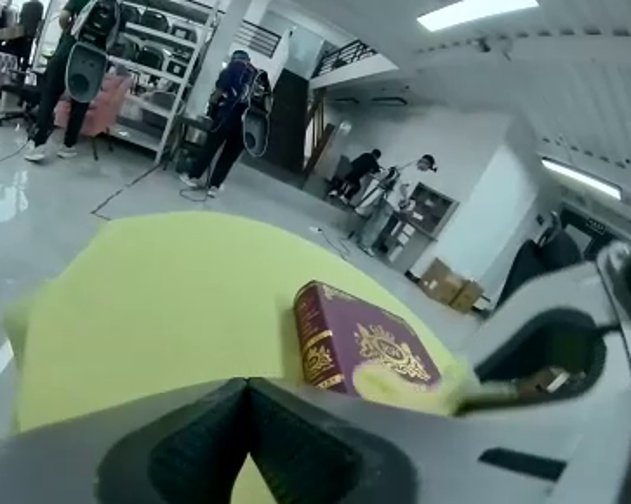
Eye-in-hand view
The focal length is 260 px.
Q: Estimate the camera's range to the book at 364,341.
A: 0.246 meters.
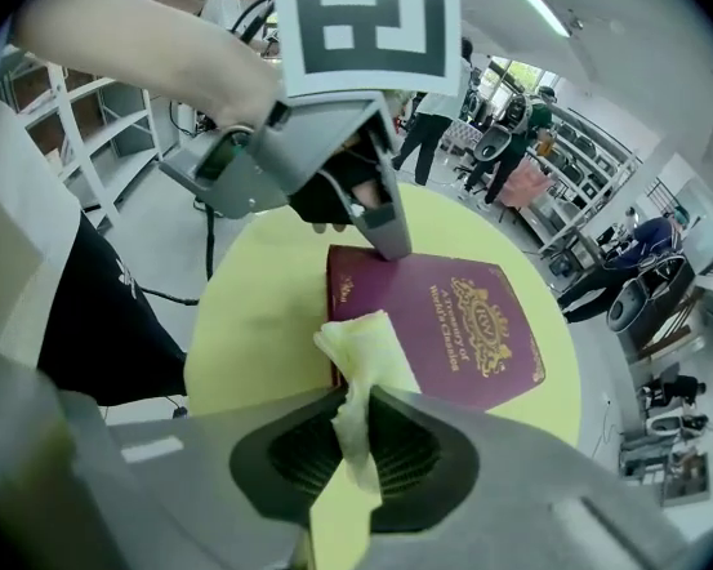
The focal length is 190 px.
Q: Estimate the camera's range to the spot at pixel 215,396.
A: 0.127 meters.
